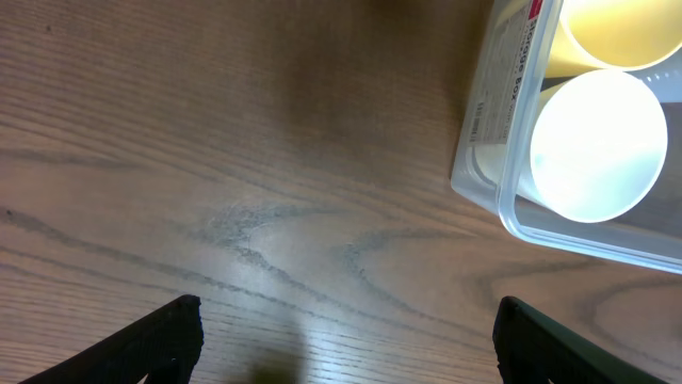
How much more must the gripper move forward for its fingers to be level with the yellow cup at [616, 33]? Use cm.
Still 14.2 centimeters.

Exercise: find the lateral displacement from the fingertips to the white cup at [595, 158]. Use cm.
About 13.5 centimeters to the right, I think.

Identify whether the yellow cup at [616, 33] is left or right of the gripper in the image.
Right for the yellow cup at [616, 33].

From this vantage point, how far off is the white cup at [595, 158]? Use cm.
About 18.5 centimeters from the camera.

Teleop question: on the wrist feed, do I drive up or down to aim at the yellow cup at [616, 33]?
Up, in the image.

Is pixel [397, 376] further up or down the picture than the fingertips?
Pixel [397, 376] is further down in the picture.

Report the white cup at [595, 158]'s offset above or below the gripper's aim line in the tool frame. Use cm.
Should be 0.9 centimeters up.

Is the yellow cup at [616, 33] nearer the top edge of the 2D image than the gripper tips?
Yes.

